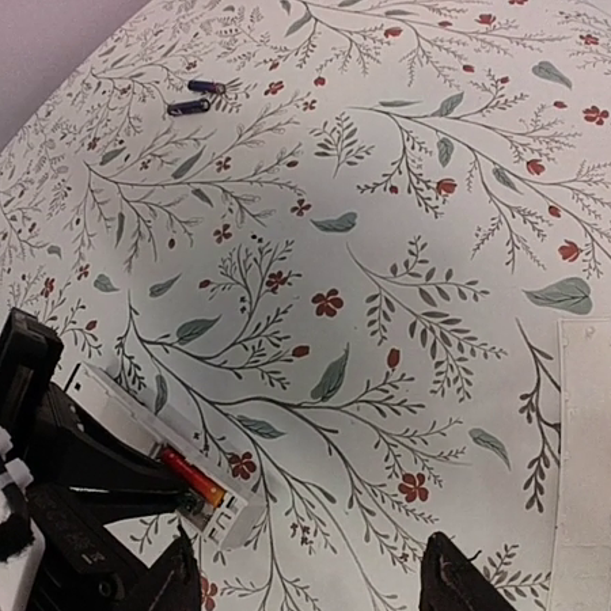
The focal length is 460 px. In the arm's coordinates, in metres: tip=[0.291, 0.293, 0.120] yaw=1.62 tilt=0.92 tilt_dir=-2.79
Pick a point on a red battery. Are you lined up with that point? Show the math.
Red battery: pixel (211, 492)
Where the gripper would land if lowered straight down: (402, 531)
Offset right in the picture ≈ -0.084 m
Offset up in the picture ≈ 0.021 m
Picture right, in the arm's axes = (cos(yaw), sin(yaw)) = (cos(1.62), sin(1.62)) = (-0.049, 0.999)
Picture up, in the arm's axes = (-sin(yaw), cos(yaw)) = (-0.999, -0.049)
Move = offset right × picture right + offset up × picture up = -0.084 × (-0.049, 0.999) + 0.021 × (-0.999, -0.049) = (-0.017, -0.085) m
Goal = tip + move = (0.291, 0.293) + (-0.017, -0.085) = (0.274, 0.208) m
Distance to move = √((-0.017)² + (-0.085)²) = 0.087 m
Lined up (within 0.02 m)? 0.087 ≥ 0.02, so no
